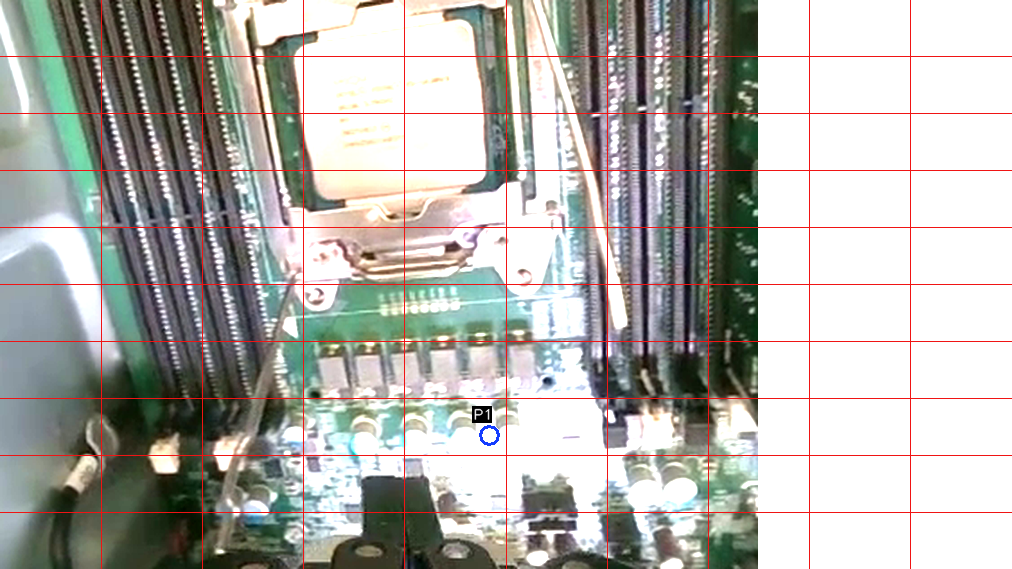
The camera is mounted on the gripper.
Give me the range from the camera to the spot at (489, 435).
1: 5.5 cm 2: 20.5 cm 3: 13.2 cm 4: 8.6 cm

2

